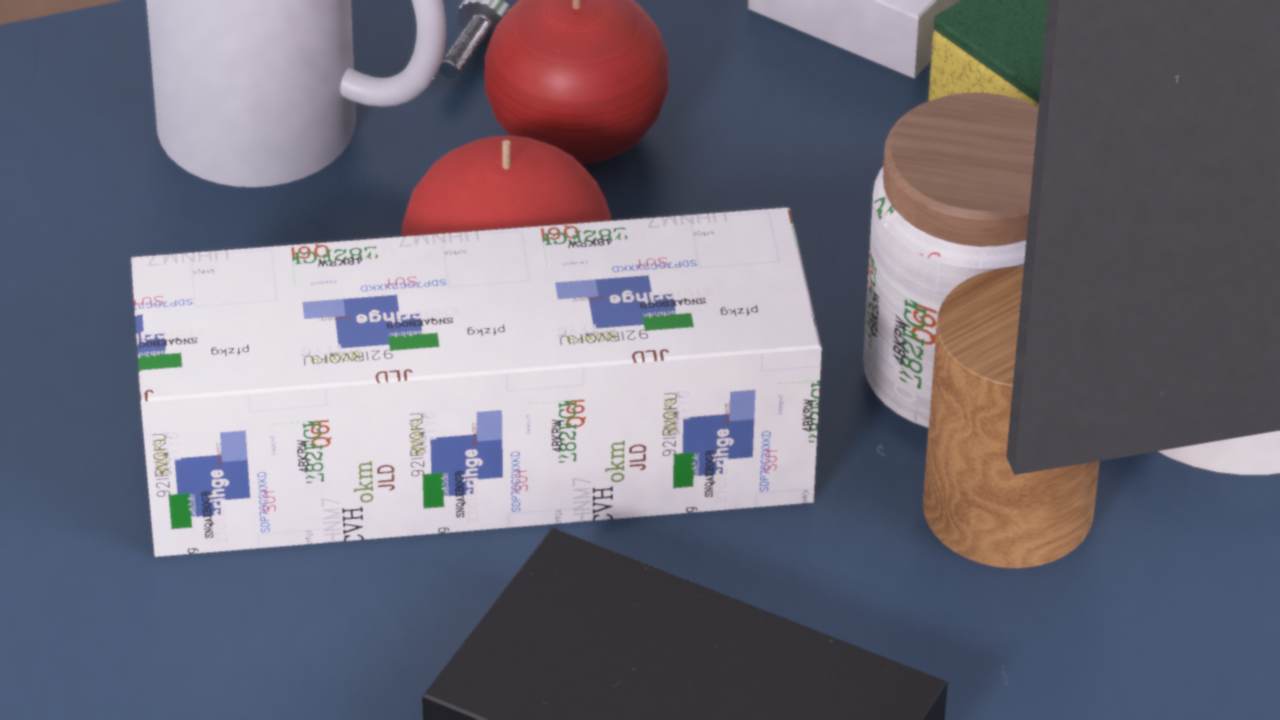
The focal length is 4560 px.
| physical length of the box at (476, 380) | 0.2 m. |
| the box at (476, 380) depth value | 1.4 m. |
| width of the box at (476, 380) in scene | 0.1 m. |
